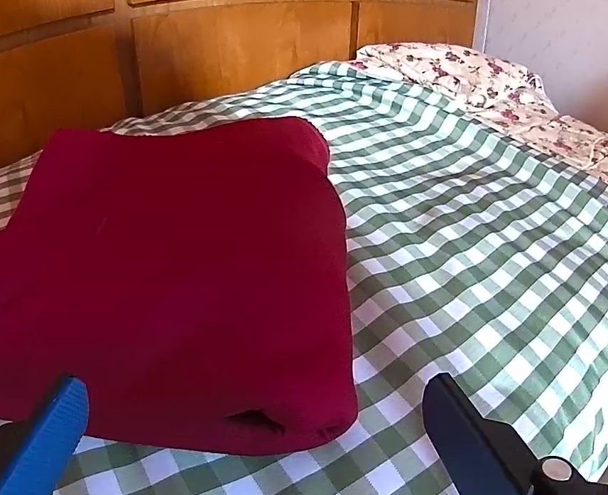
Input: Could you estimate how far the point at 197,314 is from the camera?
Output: I'd say 18.5 centimetres.
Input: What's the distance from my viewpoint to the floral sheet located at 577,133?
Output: About 60.4 centimetres from the camera.
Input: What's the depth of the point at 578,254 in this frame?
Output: It's 34.9 centimetres away.
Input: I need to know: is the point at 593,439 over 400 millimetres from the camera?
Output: No
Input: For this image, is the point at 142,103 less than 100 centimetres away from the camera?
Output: Yes
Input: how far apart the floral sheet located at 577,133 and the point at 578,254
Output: ~37.6 centimetres
